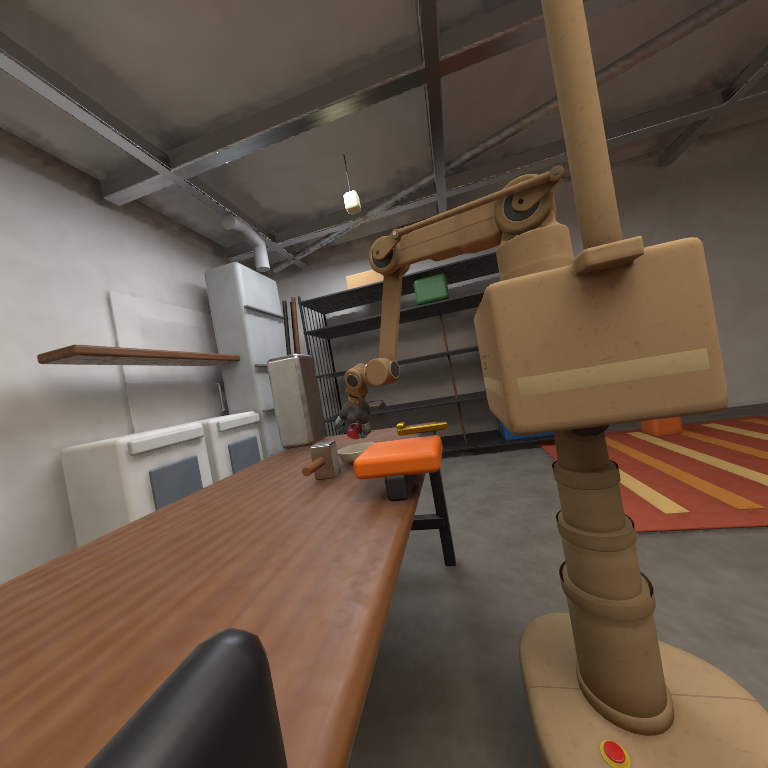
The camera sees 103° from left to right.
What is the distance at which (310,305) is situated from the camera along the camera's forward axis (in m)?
4.130

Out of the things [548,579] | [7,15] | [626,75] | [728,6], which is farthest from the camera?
[626,75]

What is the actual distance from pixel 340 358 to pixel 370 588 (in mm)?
4524

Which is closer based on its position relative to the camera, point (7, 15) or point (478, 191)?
point (7, 15)

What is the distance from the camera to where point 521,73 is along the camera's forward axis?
2.424m

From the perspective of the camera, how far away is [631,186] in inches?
150.89

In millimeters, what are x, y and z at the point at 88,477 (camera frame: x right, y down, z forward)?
(-2006, 635, 2046)

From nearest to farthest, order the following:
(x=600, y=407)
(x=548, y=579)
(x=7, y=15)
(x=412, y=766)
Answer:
(x=600, y=407), (x=412, y=766), (x=548, y=579), (x=7, y=15)

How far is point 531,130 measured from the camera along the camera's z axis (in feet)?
10.030

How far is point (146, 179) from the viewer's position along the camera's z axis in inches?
99.40

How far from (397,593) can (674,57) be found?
4.568 metres

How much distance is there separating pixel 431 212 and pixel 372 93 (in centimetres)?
233.9

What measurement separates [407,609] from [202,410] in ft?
9.884

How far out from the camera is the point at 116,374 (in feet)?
8.547

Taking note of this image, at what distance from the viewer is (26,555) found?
1.917 metres

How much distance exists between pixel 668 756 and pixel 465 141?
402.6 centimetres

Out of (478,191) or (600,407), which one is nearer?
(600,407)

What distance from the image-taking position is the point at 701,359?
475mm

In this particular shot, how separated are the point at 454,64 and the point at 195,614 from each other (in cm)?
300.9

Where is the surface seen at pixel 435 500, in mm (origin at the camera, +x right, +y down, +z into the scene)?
(279, 630, 1630)

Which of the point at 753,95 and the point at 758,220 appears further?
the point at 758,220

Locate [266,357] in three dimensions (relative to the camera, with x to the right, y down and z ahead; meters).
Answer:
(-1.378, -0.311, 3.535)

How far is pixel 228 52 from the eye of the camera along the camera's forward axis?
6.336ft
